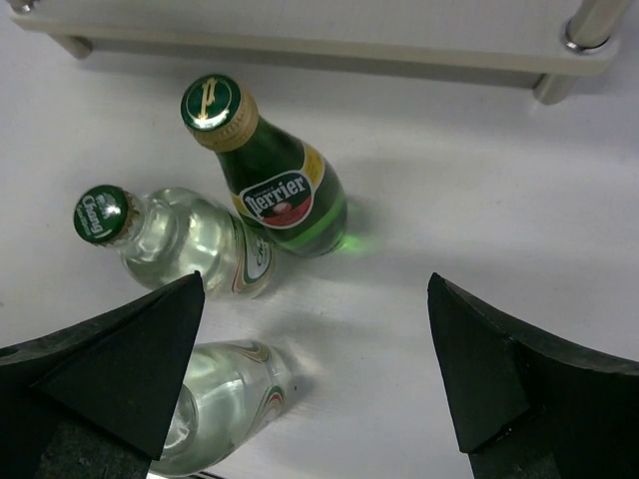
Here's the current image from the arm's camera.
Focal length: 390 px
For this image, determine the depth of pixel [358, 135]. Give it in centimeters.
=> 33.5 cm
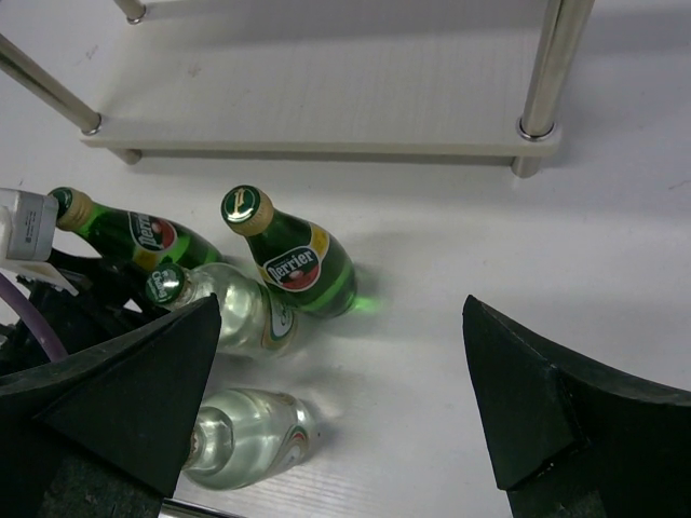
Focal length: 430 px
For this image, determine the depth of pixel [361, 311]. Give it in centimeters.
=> 39.6 cm
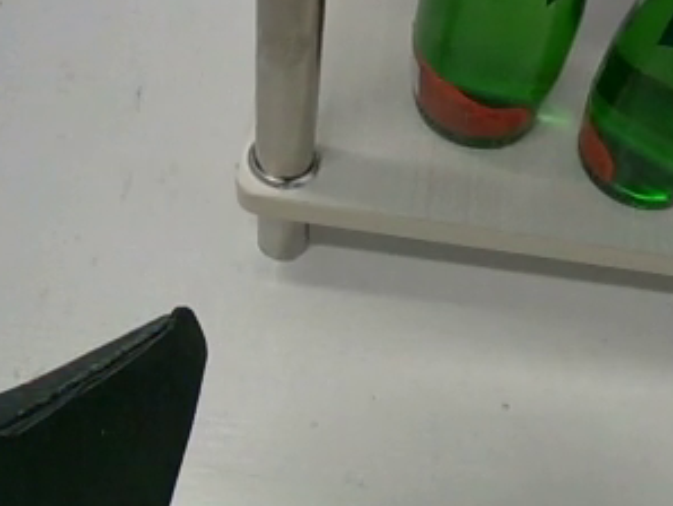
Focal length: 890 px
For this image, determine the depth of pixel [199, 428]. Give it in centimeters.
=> 39.4 cm
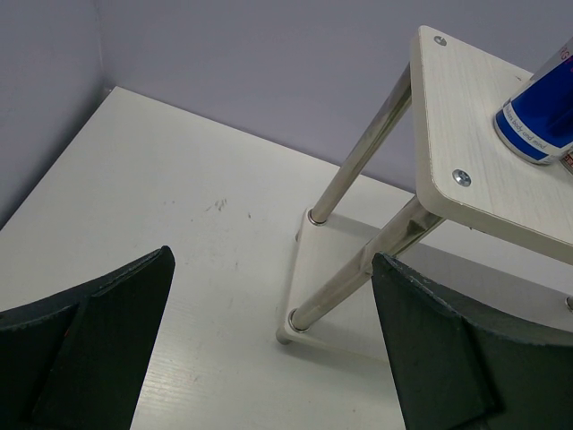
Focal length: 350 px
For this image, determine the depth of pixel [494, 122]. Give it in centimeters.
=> 24.5 cm
